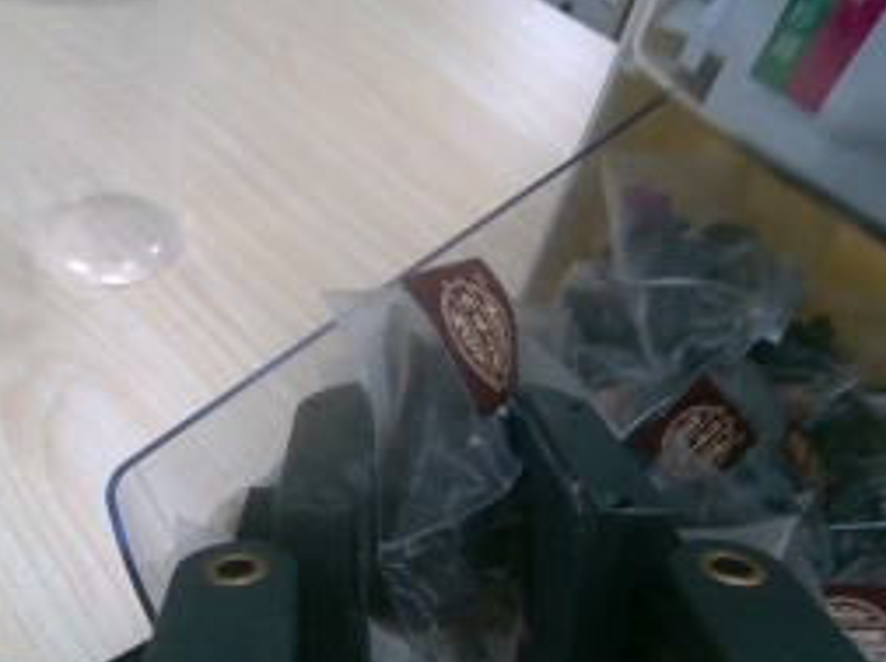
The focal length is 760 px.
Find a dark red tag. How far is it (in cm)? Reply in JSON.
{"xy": [457, 292], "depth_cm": 10.5}
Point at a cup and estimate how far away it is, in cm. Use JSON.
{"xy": [71, 40], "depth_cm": 17.0}
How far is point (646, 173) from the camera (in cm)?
17.0
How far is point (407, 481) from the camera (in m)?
0.092
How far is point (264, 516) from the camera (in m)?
0.084
